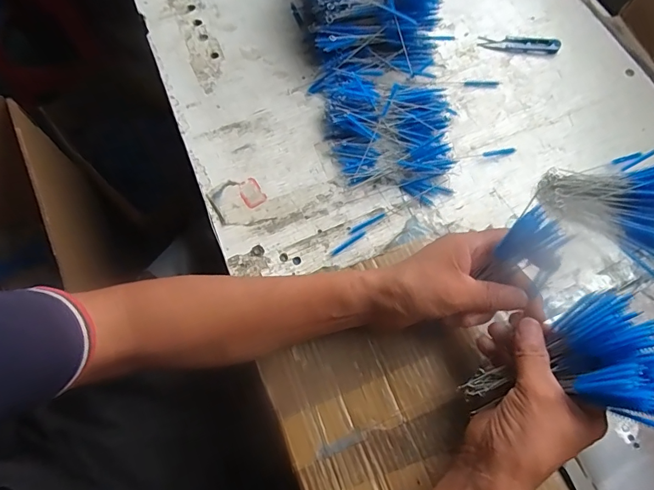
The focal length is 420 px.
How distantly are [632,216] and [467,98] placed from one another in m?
0.233

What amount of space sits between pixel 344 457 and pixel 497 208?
0.305 metres

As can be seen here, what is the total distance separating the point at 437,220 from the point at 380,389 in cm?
19.1

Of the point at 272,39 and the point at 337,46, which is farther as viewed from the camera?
the point at 272,39

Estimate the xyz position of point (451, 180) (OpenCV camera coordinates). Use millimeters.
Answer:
(142, -74, 474)

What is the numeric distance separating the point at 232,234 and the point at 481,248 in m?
0.260

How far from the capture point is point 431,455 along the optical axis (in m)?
0.370

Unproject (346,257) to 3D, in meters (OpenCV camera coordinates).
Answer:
(0.021, 0.014, 0.453)

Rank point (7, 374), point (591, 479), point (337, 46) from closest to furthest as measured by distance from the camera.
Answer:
point (7, 374) → point (591, 479) → point (337, 46)

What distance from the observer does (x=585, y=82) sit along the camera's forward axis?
53.3cm

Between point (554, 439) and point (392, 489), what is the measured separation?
0.148 m

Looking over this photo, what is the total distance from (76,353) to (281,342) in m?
0.158

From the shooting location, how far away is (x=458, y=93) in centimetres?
53.2

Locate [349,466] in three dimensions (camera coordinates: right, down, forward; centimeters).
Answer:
(2.0, 19.5, 37.2)

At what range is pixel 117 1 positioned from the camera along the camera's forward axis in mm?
1115

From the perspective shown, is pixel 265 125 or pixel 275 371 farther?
pixel 265 125

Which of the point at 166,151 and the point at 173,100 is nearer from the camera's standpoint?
the point at 173,100

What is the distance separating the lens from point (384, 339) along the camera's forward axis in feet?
1.362

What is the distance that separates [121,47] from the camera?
4.183ft

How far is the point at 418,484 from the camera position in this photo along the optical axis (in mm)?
362

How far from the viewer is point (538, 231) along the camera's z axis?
0.335 meters

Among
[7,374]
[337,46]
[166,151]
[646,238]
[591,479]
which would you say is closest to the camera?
[7,374]

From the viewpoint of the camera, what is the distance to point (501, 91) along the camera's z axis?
1.727 feet
